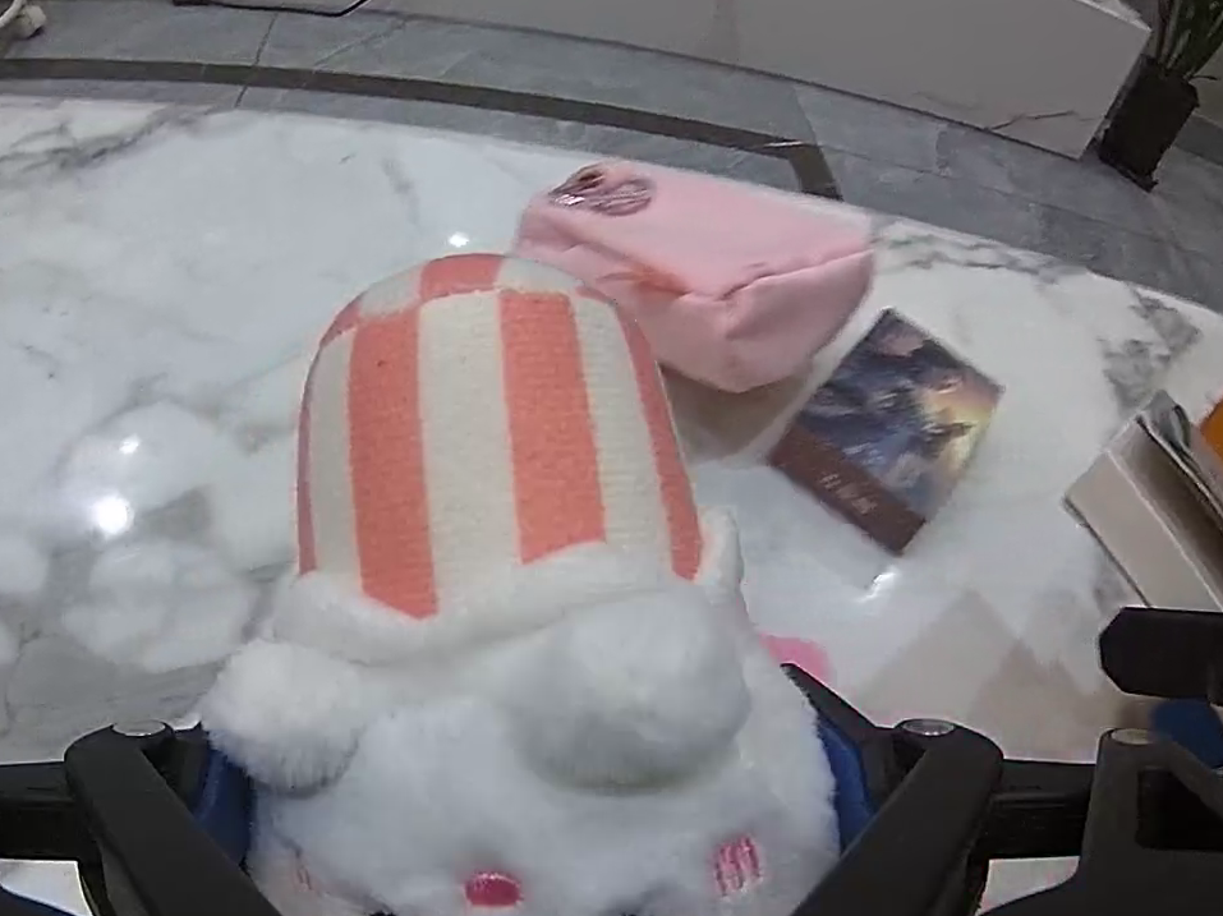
<question>Suppose the orange-and-white striped hat located at [487, 426] were placed in the pink pouch located at [736, 281]'s spot. Would it appear larger in the camera image than it does now? Return JSON.</question>
<answer>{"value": "no"}</answer>
<question>If a tape measure were stretched from the pink pouch located at [736, 281] to the orange-and-white striped hat located at [487, 426], which way would it unroll in the image, right or left? Return JSON.</question>
<answer>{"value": "left"}</answer>
<question>If you widened the canvas to add room next to the orange-and-white striped hat located at [487, 426] on the side away from the pink pouch located at [736, 281], which edge would you extend, right or left? Return JSON.</question>
<answer>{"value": "left"}</answer>
<question>If the pink pouch located at [736, 281] were moved to exactly where the orange-and-white striped hat located at [487, 426] is, would it look smaller in the photo? Return JSON.</question>
<answer>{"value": "no"}</answer>
